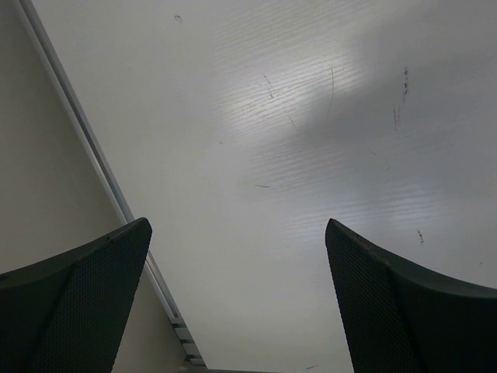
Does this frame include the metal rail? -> Yes.
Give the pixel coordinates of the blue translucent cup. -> No blue translucent cup in view, so I can't say.
